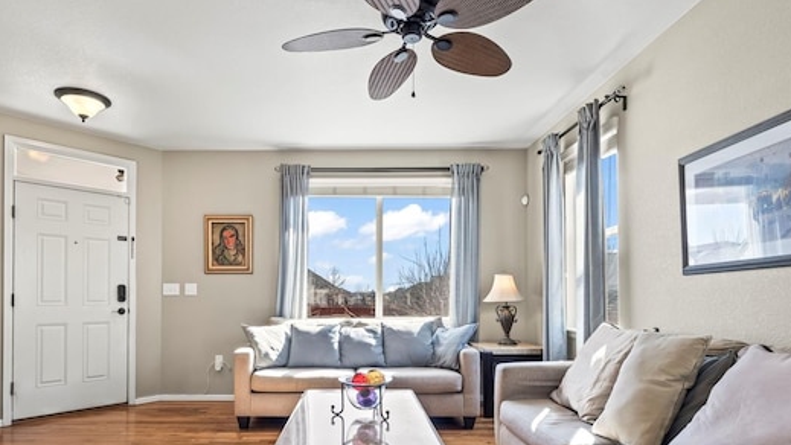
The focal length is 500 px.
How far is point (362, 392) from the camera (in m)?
2.184
